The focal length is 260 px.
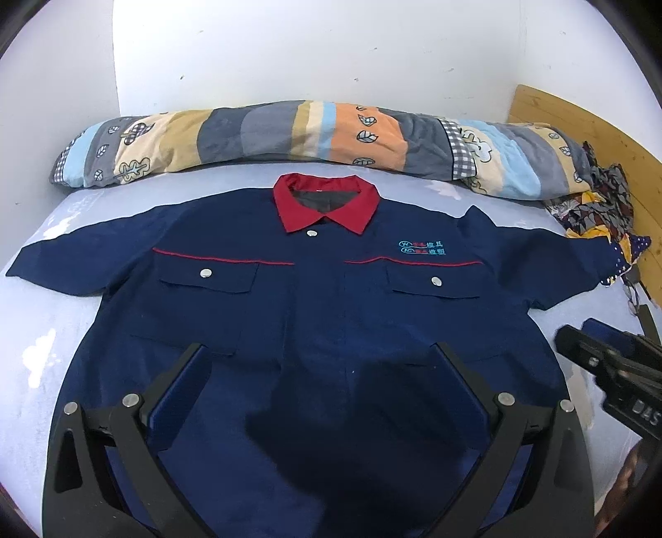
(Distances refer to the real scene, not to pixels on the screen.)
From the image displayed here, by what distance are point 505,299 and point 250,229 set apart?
1.157 ft

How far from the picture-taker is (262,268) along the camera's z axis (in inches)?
11.31

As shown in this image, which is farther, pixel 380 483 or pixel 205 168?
pixel 205 168

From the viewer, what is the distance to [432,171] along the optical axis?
0.505 metres

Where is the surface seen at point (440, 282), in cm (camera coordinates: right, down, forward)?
(14.4, 1.3, 27.7)

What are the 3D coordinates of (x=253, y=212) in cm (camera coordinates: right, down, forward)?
(-10.2, -8.9, 37.4)

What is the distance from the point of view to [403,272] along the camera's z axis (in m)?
0.289

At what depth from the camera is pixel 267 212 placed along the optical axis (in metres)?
0.375

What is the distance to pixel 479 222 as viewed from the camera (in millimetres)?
372

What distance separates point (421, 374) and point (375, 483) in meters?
0.104

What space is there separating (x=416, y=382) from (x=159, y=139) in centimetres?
68.3

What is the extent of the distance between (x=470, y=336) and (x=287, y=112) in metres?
0.550

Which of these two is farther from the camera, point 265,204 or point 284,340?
point 265,204

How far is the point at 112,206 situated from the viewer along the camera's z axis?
0.420m

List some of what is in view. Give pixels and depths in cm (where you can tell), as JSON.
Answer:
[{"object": "red collar", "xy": [325, 207], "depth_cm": 38.5}, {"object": "wooden headboard", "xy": [588, 124]}, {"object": "rolled patchwork quilt", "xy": [290, 135], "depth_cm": 47.7}, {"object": "navy work shirt", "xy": [315, 331], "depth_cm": 23.0}, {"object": "bed", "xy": [37, 352]}]

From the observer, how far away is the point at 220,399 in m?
0.175

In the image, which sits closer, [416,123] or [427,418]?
[427,418]

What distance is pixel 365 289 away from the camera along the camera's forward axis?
26.9 cm
